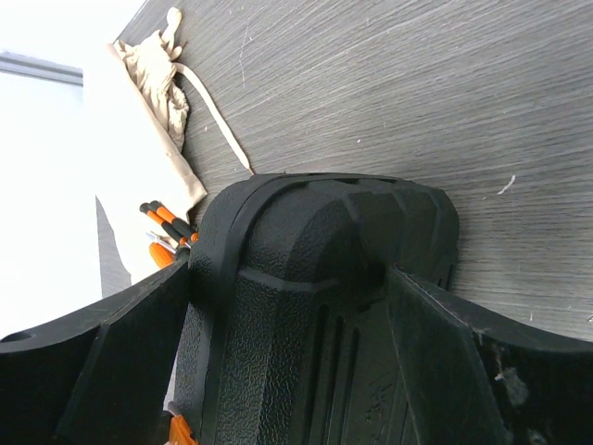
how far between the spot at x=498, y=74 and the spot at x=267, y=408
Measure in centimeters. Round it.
Approx. 19cm.
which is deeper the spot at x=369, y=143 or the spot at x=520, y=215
The spot at x=369, y=143.
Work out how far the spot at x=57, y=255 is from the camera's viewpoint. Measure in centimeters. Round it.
Approx. 75cm.
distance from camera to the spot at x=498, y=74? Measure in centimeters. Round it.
Approx. 19cm.
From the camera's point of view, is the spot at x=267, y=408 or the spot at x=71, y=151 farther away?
The spot at x=71, y=151.
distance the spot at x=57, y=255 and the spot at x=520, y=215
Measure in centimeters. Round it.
Approx. 83cm.
